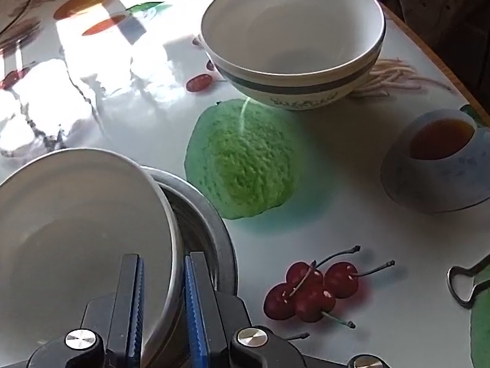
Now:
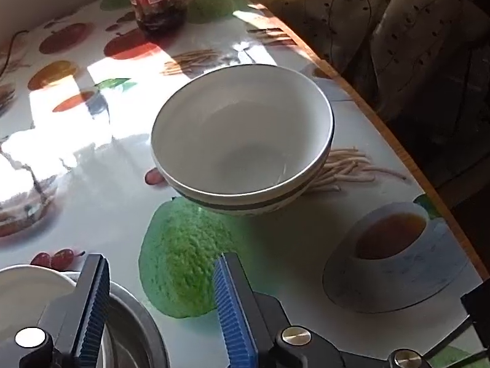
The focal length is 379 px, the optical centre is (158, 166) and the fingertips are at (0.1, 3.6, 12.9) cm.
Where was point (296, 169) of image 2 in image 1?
[350, 56]
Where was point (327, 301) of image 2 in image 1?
[387, 199]
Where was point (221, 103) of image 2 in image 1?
[268, 3]
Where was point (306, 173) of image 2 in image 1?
[361, 61]
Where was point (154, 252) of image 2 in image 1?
[201, 154]
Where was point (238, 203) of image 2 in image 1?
[296, 84]
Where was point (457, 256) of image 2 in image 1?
out of view
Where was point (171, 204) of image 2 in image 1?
[217, 108]
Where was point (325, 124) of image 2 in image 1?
[375, 19]
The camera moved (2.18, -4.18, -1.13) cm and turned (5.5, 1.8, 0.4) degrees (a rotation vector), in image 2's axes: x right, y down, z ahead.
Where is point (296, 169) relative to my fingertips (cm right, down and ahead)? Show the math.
Same point in image 1: (350, 56)
Lens distortion: too large to triangulate
Depth by eye ~ 23.4 cm
Right of the camera ~ 9.0 cm
Down from the camera ~ 0.2 cm
From the fingertips = (right, down, depth) - fingertips = (9.0, 0.2, 23.4) - (0.1, 3.6, 12.9) = (8.9, -3.4, 10.5) cm
Between the fingers? no
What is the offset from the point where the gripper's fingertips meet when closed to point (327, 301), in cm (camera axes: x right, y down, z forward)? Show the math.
Same point in image 1: (387, 199)
Lens distortion: too large to triangulate
Depth by eye ~ 18.7 cm
Right of the camera ~ 9.5 cm
Down from the camera ~ 7.5 cm
From the fingertips = (right, down, depth) - fingertips = (9.5, 7.5, 18.7) - (0.1, 3.6, 12.9) = (9.4, 3.9, 5.8) cm
Between the fingers? no
